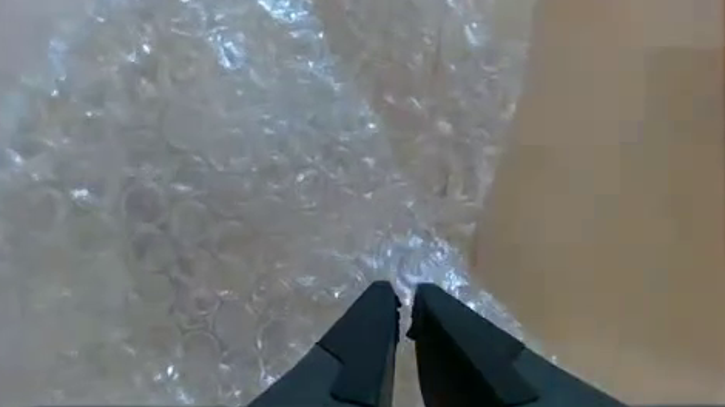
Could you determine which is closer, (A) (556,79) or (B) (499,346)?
(B) (499,346)

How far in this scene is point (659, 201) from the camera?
141 millimetres

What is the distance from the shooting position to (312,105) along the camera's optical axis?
0.133 metres

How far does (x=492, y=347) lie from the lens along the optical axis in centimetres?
7.4

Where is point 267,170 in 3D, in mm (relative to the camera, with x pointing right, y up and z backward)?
(-24, 8, -130)

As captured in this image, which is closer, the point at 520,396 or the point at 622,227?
the point at 520,396

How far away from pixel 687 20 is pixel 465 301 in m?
0.103

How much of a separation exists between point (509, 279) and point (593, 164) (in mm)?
40

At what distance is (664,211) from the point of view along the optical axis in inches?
5.54

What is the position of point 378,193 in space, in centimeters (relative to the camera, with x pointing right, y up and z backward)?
(0.4, 0.2, -13.1)

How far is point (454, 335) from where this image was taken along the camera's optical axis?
0.257 ft

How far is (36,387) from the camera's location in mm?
118

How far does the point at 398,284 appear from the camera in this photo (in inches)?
5.04

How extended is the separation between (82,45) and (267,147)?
0.050m

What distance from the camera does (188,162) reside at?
0.128 m

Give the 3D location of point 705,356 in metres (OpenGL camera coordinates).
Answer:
(0.101, -0.045, -0.142)

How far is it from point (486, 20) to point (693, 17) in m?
0.063

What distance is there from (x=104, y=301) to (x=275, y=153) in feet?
0.181

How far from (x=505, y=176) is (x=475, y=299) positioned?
34mm

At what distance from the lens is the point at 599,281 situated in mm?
138
